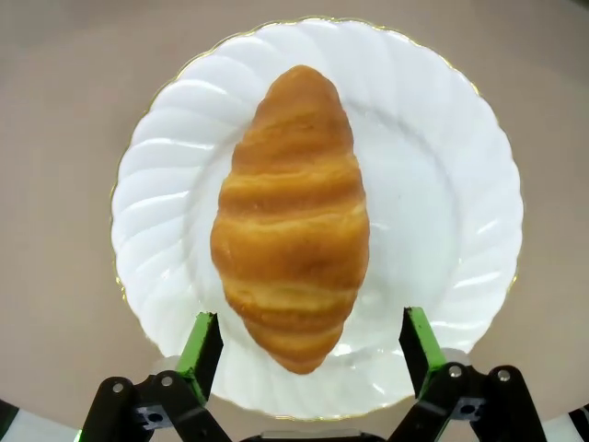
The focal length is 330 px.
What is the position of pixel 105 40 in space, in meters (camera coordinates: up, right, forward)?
(0.103, -0.104, 0.141)

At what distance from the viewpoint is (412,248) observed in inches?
6.45

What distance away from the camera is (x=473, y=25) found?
5.47 inches

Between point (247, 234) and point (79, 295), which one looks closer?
point (247, 234)

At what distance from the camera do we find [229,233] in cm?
13.3

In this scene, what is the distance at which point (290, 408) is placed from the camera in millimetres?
187

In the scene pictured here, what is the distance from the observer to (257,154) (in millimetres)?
132

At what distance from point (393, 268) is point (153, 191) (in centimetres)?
12.8

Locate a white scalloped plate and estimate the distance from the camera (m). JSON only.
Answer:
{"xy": [442, 184], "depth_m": 0.153}

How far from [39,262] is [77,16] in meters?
0.16

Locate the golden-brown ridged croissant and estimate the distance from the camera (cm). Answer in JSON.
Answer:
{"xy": [293, 212], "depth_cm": 12.5}

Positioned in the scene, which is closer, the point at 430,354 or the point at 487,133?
the point at 430,354

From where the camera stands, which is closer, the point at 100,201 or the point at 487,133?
the point at 487,133

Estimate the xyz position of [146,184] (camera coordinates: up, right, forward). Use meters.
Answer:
(0.021, -0.073, 0.151)

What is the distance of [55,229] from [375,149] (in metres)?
0.19

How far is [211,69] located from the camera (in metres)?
0.14

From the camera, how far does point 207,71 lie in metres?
0.14

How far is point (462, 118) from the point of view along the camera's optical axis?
0.460 ft

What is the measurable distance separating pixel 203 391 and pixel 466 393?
87 mm
